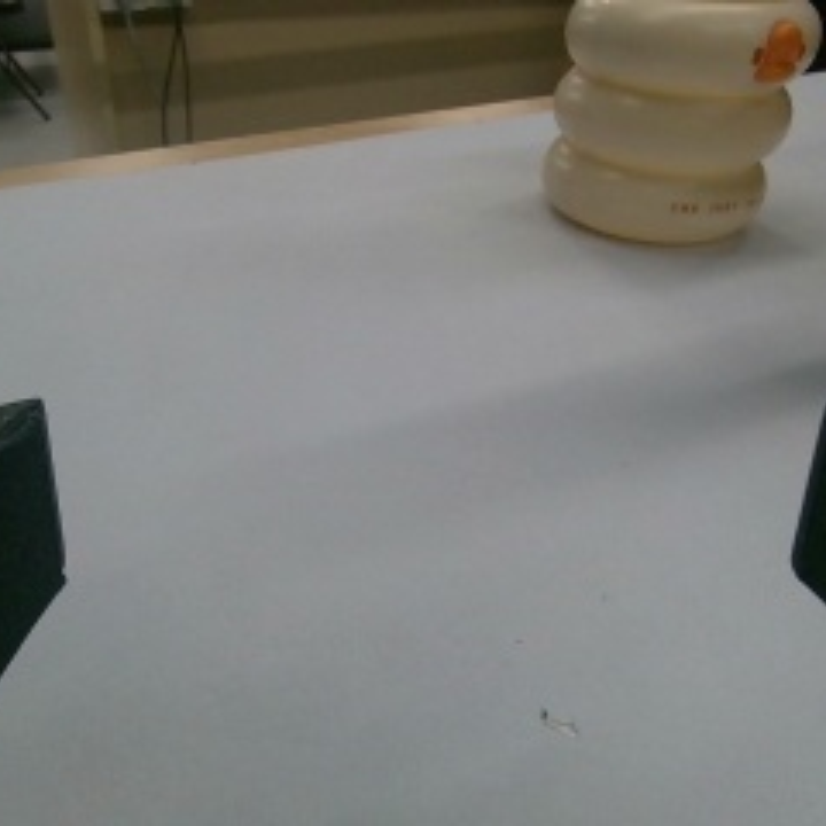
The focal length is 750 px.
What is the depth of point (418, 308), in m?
0.301
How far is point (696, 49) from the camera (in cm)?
29.1
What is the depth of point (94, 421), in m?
0.238
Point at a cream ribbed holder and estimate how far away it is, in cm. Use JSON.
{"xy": [672, 111], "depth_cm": 30.9}
